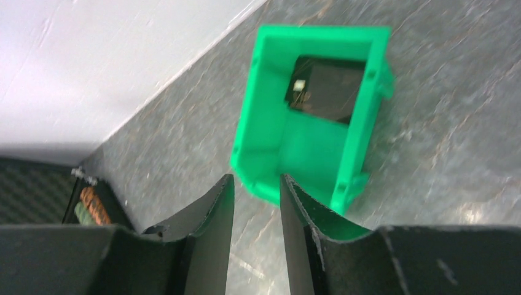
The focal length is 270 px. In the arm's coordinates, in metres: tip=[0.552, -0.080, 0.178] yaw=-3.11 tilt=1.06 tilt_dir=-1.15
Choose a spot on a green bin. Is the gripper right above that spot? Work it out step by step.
Green bin: at (308, 147)
Going straight down, the gripper lands at: (344, 171)
Gap right in the image ≈ -0.039 m
Gap up in the image ≈ 0.027 m
Image right, in the arm's axes = (cos(yaw), sin(yaw)) = (cos(-3.11), sin(-3.11)) = (-1.000, -0.032)
Image up, in the arm's axes = (-sin(yaw), cos(yaw)) = (0.032, -1.000)
Move = gap right × image right + gap up × image up = -0.039 × (-1.000, -0.032) + 0.027 × (0.032, -1.000) = (0.040, -0.026) m
Goal = tip + move = (0.552, -0.080) + (0.040, -0.026) = (0.592, -0.106) m
Distance to move = √(0.040² + (-0.026)²) = 0.048 m
Lined up (within 0.02 m)? 0.048 ≥ 0.02, so no
